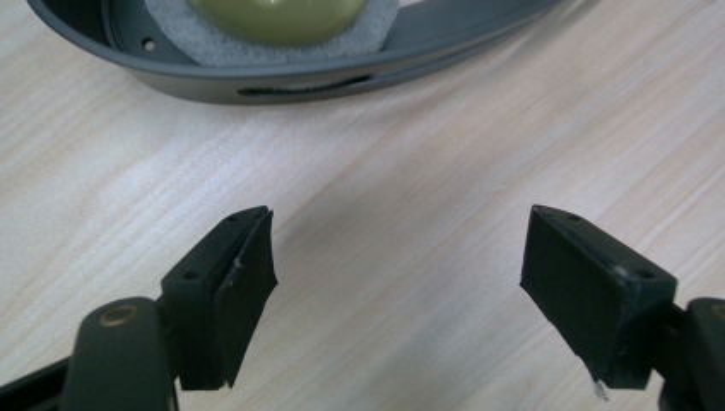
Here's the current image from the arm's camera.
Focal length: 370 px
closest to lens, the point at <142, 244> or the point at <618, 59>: The point at <142, 244>.
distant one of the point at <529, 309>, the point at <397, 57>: The point at <529, 309>.
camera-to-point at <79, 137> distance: 5.0 in.
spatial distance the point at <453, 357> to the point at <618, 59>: 5.7 in.
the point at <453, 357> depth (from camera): 6.1 in.
